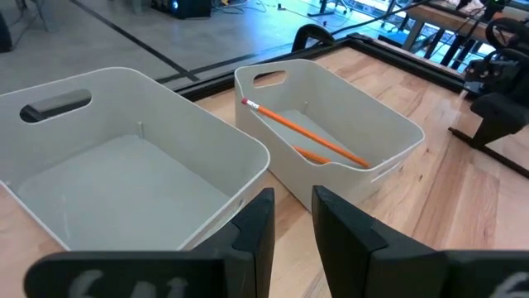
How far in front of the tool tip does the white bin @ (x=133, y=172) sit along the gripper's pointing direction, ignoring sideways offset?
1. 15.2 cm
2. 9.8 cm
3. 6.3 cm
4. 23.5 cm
1.

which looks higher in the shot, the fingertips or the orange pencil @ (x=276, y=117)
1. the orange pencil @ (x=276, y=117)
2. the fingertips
1.

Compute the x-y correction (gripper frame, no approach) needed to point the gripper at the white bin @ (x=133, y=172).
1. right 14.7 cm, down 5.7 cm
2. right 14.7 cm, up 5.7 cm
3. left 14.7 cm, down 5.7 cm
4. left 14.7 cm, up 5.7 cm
3.

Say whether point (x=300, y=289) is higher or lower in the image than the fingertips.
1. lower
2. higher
1.

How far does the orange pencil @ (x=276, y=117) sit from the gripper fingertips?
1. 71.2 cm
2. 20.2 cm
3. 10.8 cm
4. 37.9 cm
2.

